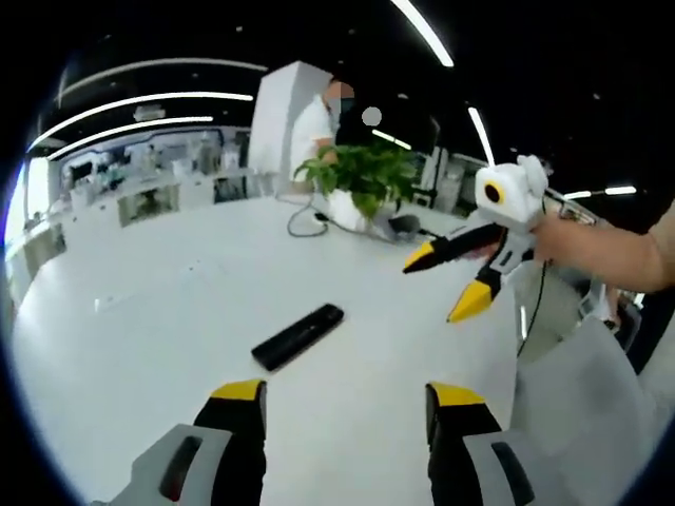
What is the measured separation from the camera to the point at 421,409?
0.685 ft

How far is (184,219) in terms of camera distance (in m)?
0.664

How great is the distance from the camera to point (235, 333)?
0.270m

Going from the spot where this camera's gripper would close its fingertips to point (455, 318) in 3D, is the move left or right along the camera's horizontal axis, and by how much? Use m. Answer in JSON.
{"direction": "right", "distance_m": 0.099}

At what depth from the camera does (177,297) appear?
11.89 inches

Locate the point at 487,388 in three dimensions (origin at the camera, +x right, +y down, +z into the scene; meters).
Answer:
(0.188, 0.157, 0.232)

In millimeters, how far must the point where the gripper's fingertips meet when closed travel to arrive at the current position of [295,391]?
131

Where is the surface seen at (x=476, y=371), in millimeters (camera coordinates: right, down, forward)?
(181, 141, 260)

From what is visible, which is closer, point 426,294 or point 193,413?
point 193,413

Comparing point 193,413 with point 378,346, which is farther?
point 378,346

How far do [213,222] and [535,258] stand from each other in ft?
2.737

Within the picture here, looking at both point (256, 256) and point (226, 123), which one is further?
point (226, 123)

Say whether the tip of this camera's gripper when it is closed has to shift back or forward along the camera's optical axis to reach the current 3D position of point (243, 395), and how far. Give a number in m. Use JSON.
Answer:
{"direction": "back", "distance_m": 0.048}

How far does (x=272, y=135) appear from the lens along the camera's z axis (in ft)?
7.348

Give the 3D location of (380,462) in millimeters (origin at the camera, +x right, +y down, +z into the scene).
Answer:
(29, 176, 151)

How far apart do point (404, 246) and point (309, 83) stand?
2.665 metres

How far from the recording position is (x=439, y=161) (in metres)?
1.676

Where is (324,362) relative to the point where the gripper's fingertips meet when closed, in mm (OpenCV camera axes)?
(-28, 59, 134)

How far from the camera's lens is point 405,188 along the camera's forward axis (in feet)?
2.053

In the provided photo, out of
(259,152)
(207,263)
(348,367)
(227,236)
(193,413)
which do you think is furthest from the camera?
(259,152)

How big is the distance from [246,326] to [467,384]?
315 mm

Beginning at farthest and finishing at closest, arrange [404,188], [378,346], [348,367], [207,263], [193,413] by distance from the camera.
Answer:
[404,188]
[207,263]
[378,346]
[348,367]
[193,413]

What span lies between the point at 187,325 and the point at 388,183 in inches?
23.22

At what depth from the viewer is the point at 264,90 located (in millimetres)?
2066

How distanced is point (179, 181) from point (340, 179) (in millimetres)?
2478

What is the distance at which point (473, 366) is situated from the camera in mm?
269

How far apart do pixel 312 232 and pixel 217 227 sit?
31.5 cm
